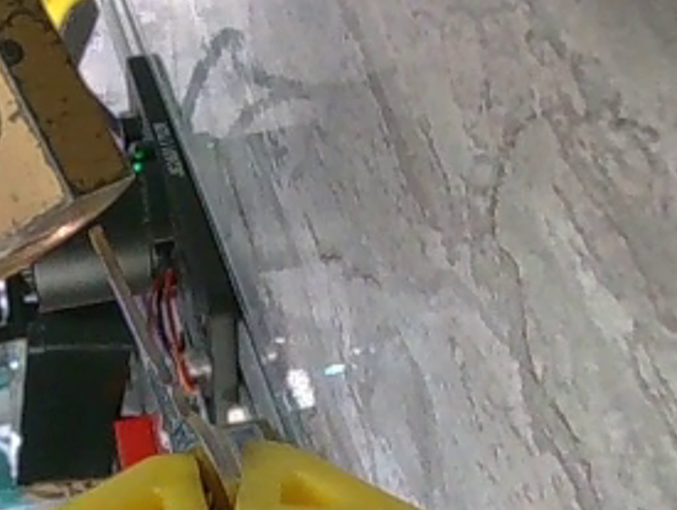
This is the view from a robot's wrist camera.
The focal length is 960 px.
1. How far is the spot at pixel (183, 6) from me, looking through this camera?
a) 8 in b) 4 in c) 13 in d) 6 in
c
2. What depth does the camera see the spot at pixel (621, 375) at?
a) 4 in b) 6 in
a
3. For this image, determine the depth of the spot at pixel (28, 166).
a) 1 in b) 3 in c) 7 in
b
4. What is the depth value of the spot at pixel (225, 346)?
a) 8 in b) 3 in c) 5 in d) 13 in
d
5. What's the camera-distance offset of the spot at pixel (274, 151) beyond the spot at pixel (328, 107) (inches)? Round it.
2 in
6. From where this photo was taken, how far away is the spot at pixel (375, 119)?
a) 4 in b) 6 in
b
